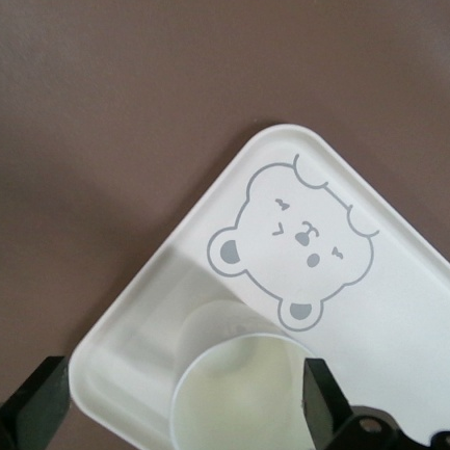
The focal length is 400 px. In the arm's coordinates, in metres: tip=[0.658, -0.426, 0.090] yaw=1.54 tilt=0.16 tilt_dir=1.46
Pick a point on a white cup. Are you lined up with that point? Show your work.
White cup: at (218, 423)
Where the gripper would land: (183, 368)
Gap right in the picture ≈ 0.022 m
Gap up in the picture ≈ -0.050 m
Picture right, in the arm's axes = (cos(yaw), sin(yaw)) = (cos(1.54), sin(1.54)) = (0.031, 1.000)
Picture up, in the arm's axes = (-sin(yaw), cos(yaw)) = (-1.000, 0.031)
Move = gap right × picture right + gap up × picture up = 0.022 × (0.031, 1.000) + (-0.050) × (-1.000, 0.031) = (0.051, 0.020) m
Goal = tip + move = (0.658, -0.426) + (0.051, 0.020) = (0.709, -0.406) m
Distance to move = √(0.051² + 0.020²) = 0.055 m
Lined up (within 0.02 m)? 0.055 ≥ 0.02, so no
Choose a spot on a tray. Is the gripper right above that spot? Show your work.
Tray: at (289, 236)
Where the gripper would land: (183, 368)
Gap right in the picture ≈ 0.077 m
Gap up in the picture ≈ 0.045 m
Picture right, in the arm's axes = (cos(yaw), sin(yaw)) = (cos(1.54), sin(1.54)) = (0.031, 1.000)
Picture up, in the arm's axes = (-sin(yaw), cos(yaw)) = (-1.000, 0.031)
Move = gap right × picture right + gap up × picture up = 0.077 × (0.031, 1.000) + 0.045 × (-1.000, 0.031) = (-0.043, 0.078) m
Goal = tip + move = (0.658, -0.426) + (-0.043, 0.078) = (0.615, -0.348) m
Distance to move = √((-0.043)² + 0.078²) = 0.089 m
Lined up (within 0.02 m)? 0.089 ≥ 0.02, so no
